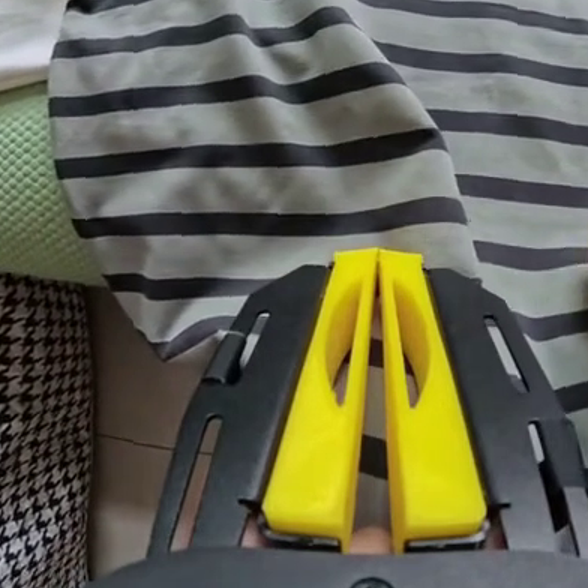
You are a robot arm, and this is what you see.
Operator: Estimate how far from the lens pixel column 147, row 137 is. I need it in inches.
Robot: Close to 8.1 inches.
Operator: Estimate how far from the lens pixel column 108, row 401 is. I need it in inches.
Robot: Close to 26.0 inches.
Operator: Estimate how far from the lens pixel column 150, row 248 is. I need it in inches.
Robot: Close to 7.9 inches.
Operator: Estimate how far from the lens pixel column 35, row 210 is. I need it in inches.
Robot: Close to 9.5 inches.
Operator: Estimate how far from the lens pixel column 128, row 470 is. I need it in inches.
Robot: Close to 25.7 inches.
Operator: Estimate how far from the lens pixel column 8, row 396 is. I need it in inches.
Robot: Close to 18.2 inches.
